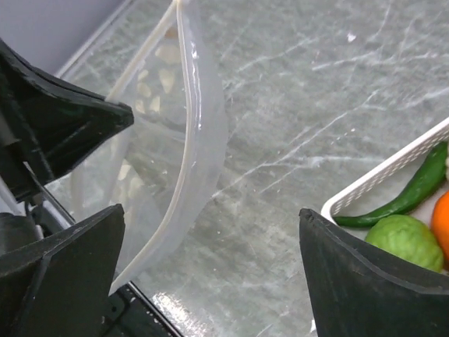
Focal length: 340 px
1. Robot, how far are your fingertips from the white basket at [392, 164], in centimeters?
About 25.0 cm straight-line.
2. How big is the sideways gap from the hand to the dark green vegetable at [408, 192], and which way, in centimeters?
Around 20.4 cm right.
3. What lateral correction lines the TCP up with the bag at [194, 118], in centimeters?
About 1.3 cm left, I think.
